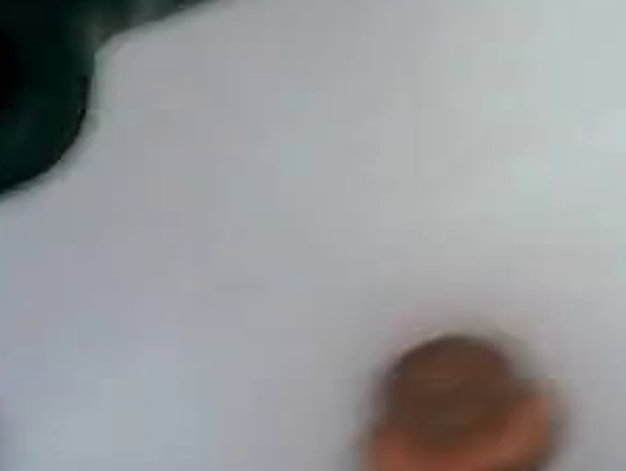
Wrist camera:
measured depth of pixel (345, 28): 3.2 inches.
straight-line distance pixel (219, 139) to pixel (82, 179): 0.5 inches.
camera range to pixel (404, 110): 3.3 inches.
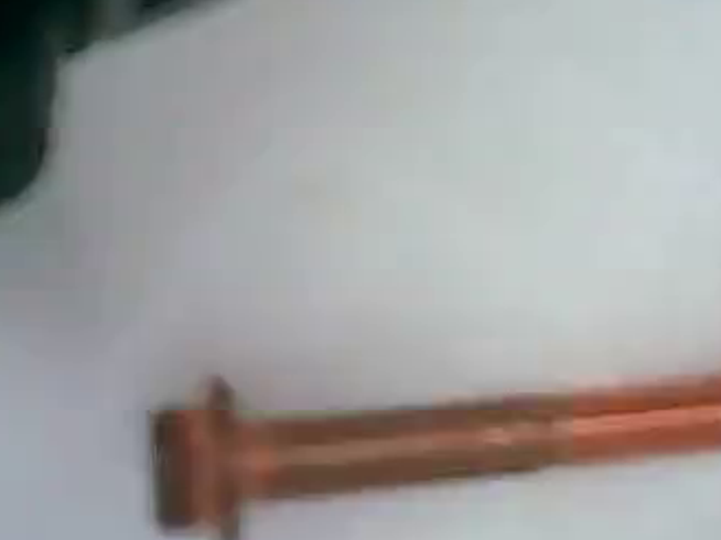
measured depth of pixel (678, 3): 4.6 inches.
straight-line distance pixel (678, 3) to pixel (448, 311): 1.8 inches.
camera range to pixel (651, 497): 5.2 inches.
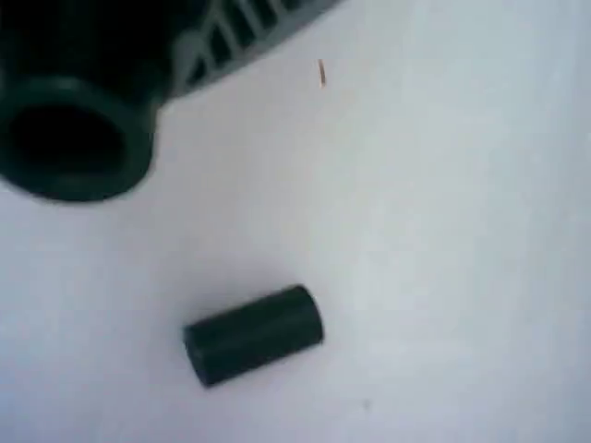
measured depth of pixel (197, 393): 5.2 inches.
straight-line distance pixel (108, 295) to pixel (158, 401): 1.5 inches.
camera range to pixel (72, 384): 4.8 inches.
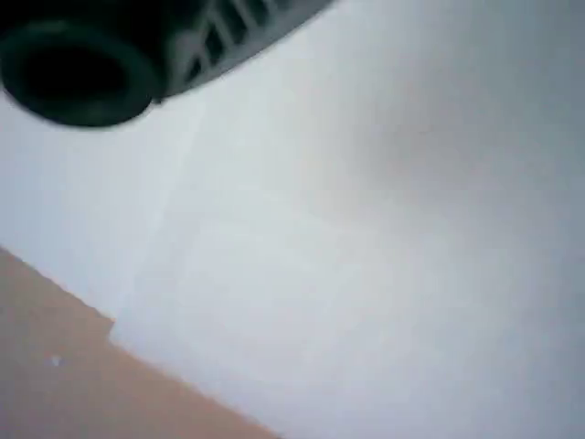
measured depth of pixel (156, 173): 7.2 inches.
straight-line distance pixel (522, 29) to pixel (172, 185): 5.6 inches.
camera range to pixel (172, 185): 7.2 inches.
